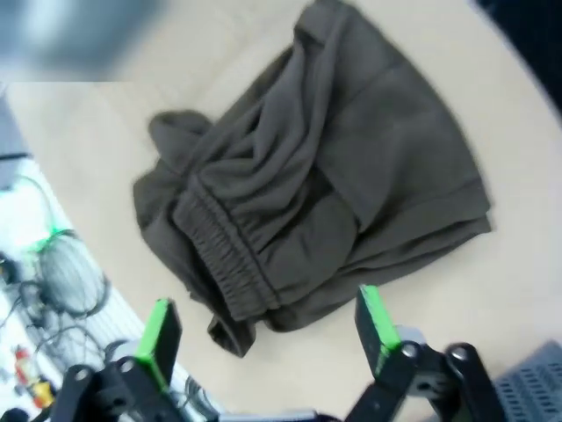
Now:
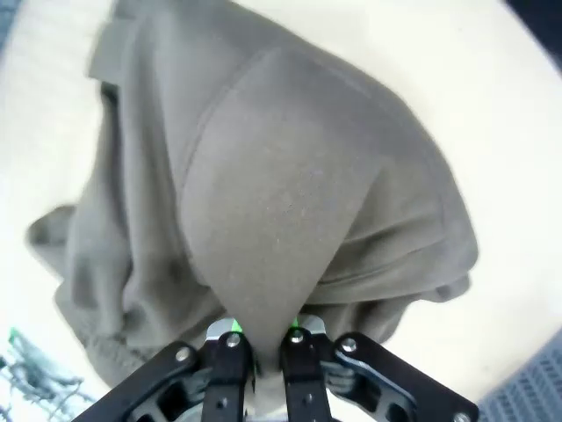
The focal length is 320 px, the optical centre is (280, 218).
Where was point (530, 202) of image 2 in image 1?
[525, 201]
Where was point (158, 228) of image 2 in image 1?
[283, 115]
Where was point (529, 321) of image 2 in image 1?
[518, 318]
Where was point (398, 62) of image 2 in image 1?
[442, 79]
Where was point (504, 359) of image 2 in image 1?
[492, 353]
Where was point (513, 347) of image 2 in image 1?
[501, 343]
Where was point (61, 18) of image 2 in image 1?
out of view
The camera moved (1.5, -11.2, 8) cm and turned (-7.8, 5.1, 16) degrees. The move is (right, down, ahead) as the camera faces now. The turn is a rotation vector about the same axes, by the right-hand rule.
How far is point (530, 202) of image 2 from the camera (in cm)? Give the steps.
Same point in image 1: (525, 201)
Lens distortion: too large to triangulate
Estimated depth ~ 20.8 cm
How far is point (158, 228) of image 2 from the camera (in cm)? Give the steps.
Same point in image 1: (283, 115)
Lens distortion: too large to triangulate
Estimated depth ~ 15.0 cm
